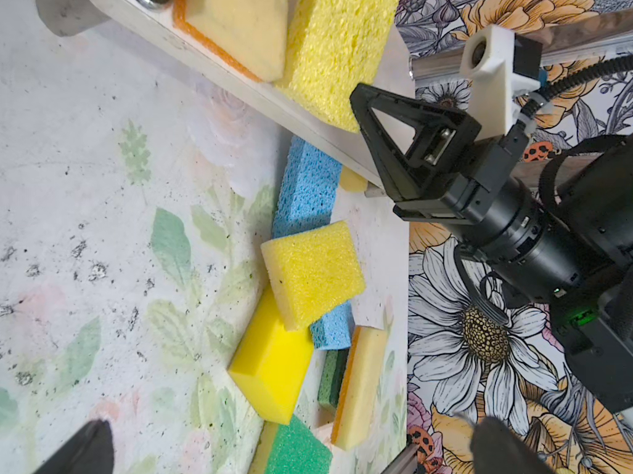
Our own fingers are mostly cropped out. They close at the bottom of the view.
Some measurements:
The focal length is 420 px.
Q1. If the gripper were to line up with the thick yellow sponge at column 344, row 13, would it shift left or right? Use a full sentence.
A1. To line up with the thick yellow sponge at column 344, row 13, the gripper must shift right.

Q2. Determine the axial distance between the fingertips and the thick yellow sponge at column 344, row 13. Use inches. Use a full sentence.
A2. Along the gripper's pointing direction, the thick yellow sponge at column 344, row 13 lies ahead of the fingertips by 8.6 in.

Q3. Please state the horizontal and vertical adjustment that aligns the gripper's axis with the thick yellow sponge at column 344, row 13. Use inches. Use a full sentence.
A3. It's 1.2 in to the right and 2.9 in up in the gripper's frame.

